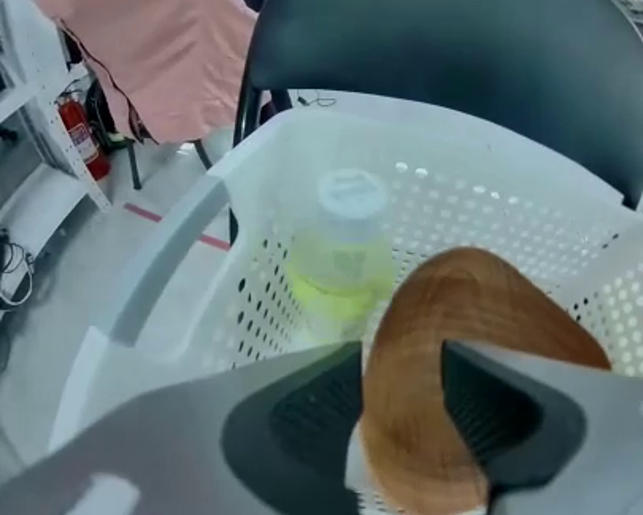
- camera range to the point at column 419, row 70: 0.148 m.
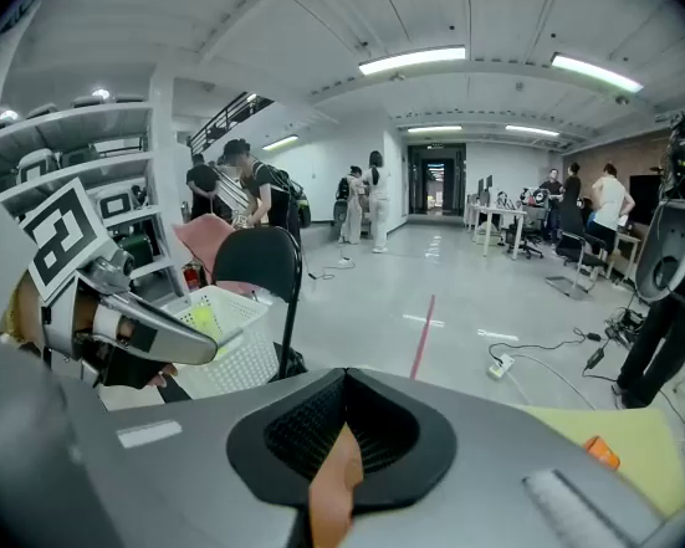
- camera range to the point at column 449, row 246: 3.019 m.
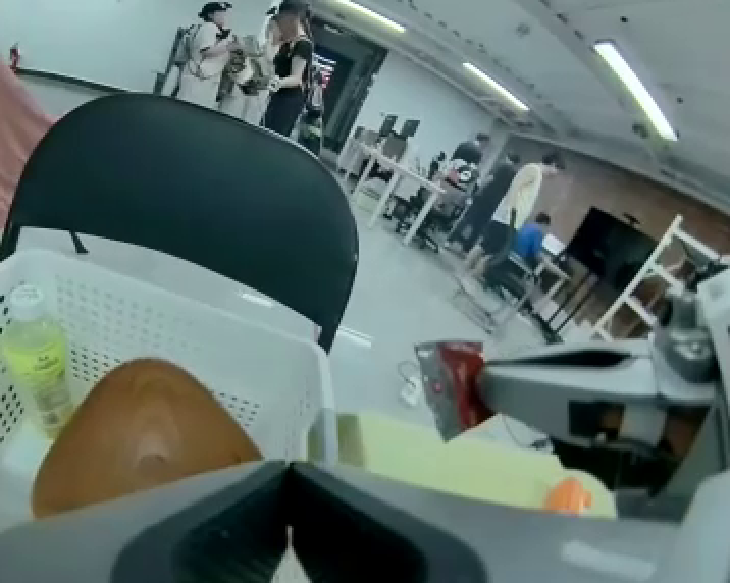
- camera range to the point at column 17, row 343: 0.150 m.
